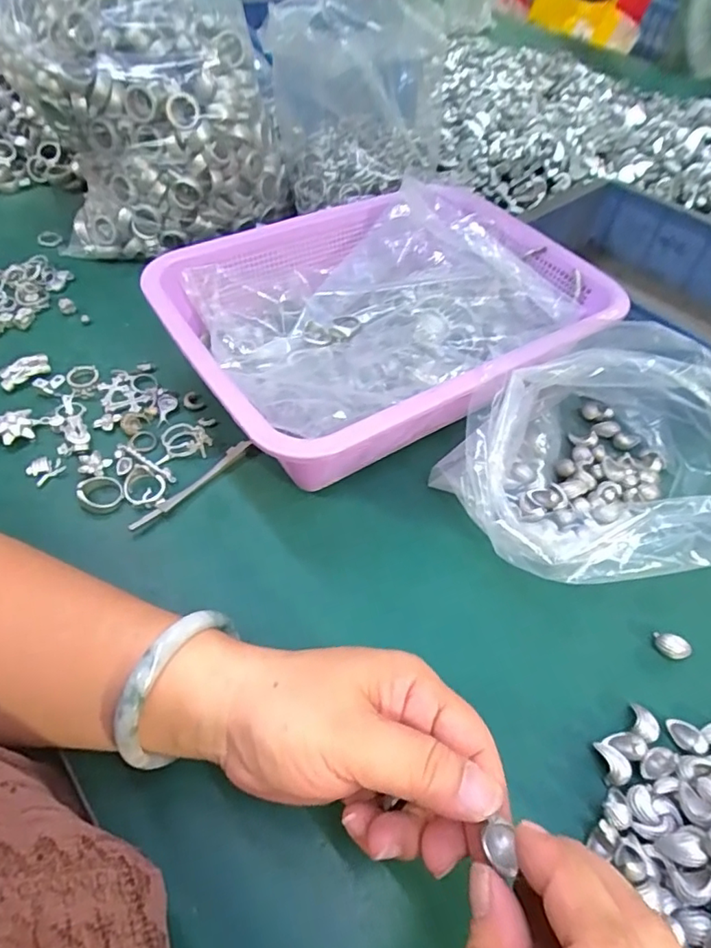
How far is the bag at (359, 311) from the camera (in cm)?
42.0
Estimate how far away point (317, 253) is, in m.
0.376
